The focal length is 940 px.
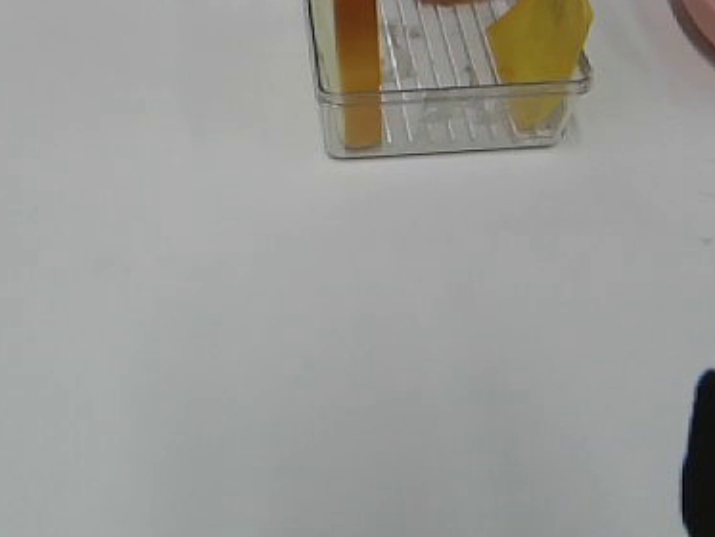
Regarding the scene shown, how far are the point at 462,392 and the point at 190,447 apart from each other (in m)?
0.116

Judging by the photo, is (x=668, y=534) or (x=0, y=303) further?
(x=0, y=303)

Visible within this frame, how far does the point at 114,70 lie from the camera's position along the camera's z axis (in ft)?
1.675

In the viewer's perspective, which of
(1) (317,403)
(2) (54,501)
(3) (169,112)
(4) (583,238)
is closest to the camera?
(2) (54,501)

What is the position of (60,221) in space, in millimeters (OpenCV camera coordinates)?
(-143, -22, 448)

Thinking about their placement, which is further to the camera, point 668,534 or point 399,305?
point 399,305

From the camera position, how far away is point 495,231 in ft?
1.508

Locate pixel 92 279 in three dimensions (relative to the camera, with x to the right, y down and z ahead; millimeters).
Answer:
(-121, 5, 430)

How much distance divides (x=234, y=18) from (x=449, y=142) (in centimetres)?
15.5

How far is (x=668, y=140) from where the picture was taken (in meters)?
0.501

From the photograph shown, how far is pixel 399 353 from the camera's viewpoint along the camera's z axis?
41.7 cm

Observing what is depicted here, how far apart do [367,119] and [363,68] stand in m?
0.029

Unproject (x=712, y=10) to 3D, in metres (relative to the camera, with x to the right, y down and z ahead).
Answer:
(0.195, -0.143, 0.527)

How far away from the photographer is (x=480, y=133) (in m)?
0.484

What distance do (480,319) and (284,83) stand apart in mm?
176

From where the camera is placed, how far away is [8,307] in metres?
0.419

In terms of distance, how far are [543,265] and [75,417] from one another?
220 millimetres

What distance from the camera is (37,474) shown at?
1.232ft

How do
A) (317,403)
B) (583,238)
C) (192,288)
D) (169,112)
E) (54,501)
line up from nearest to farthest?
1. (54,501)
2. (317,403)
3. (192,288)
4. (583,238)
5. (169,112)

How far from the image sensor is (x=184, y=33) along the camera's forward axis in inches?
20.92

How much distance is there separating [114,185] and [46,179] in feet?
0.110

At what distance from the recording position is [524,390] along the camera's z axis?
411 millimetres

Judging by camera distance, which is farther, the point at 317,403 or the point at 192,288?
the point at 192,288
